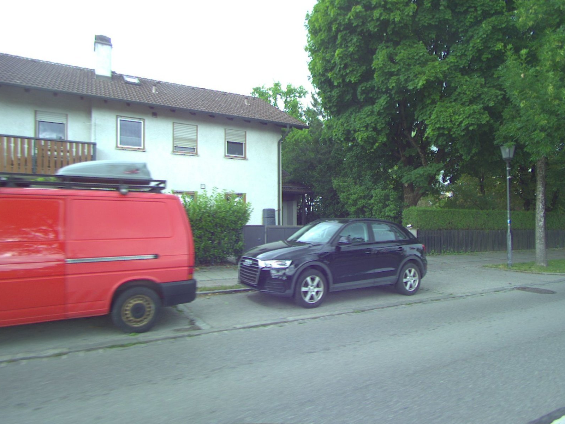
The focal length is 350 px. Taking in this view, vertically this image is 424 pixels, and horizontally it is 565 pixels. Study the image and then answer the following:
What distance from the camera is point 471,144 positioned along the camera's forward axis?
43.1 ft

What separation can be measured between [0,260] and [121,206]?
146cm

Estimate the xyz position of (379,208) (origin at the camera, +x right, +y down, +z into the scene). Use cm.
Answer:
(473, -13, 1735)

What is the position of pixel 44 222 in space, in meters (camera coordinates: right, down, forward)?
(-2.91, 0.13, 4.10)

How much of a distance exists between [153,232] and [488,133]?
1349 centimetres

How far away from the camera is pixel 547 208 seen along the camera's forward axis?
83.2ft

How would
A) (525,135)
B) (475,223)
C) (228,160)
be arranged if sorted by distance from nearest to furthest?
(525,135) → (228,160) → (475,223)

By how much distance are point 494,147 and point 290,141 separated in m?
13.4

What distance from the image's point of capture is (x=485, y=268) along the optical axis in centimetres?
1150

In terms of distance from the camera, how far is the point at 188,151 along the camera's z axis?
14.7m

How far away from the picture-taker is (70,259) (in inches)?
165

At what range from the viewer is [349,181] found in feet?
61.6

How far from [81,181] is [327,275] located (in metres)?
4.29

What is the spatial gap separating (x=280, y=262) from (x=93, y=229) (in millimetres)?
2999

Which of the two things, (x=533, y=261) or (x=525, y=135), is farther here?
(x=533, y=261)

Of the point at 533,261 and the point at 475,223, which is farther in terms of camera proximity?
the point at 475,223

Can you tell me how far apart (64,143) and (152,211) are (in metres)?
10.6

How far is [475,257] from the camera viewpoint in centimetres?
1439

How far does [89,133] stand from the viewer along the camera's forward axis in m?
12.7

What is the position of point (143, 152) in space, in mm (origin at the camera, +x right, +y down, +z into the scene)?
(-5598, -2302, 13696)

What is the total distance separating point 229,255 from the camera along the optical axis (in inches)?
501

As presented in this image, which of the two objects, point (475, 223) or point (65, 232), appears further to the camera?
point (475, 223)

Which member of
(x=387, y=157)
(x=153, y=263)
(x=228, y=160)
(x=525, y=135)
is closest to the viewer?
(x=153, y=263)
